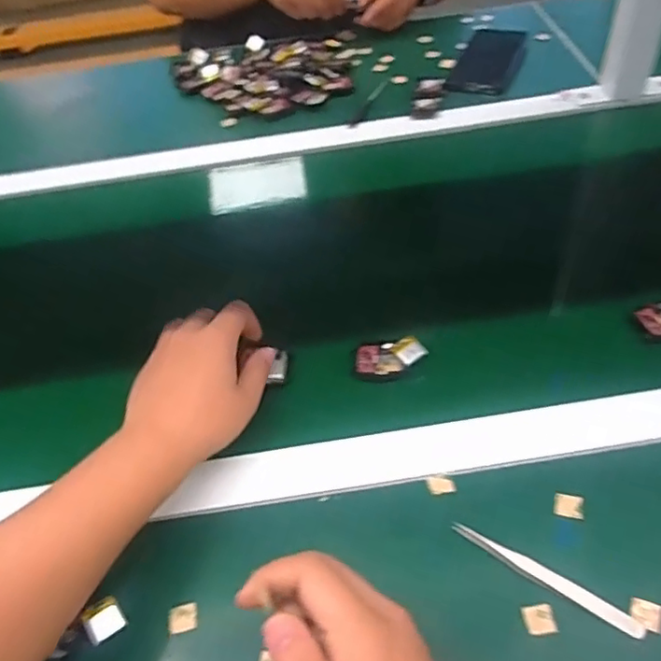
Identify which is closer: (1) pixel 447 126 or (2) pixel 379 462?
(2) pixel 379 462

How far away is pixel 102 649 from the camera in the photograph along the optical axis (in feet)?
1.18

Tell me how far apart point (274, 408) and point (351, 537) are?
190 mm

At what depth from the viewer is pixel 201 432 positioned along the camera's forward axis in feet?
1.28

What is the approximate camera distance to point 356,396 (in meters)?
0.57

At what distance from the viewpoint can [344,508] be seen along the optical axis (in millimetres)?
404

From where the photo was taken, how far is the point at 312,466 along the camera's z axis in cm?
42.8

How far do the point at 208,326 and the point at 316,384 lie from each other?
160 millimetres

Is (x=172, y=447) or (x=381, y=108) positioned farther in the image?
(x=381, y=108)

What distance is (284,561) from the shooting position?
0.925 ft

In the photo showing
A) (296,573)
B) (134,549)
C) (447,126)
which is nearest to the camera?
(296,573)

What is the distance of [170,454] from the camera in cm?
37.4

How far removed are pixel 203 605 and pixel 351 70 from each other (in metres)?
0.71

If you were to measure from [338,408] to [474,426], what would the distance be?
16.3 centimetres

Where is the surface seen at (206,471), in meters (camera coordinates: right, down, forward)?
(-0.087, 0.100, 0.426)

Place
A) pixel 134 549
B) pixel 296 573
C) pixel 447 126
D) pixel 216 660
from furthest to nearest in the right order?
pixel 447 126
pixel 134 549
pixel 216 660
pixel 296 573

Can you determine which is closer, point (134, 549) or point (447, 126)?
point (134, 549)

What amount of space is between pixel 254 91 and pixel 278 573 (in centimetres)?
68.9

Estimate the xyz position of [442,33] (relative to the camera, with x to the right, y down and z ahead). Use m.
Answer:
(0.171, -0.452, 0.916)

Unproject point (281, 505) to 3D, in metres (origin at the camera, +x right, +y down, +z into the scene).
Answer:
(-0.033, 0.119, 0.406)

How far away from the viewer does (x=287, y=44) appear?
89.5 cm

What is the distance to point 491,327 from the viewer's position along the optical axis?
1.809 ft

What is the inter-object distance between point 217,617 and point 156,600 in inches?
1.63
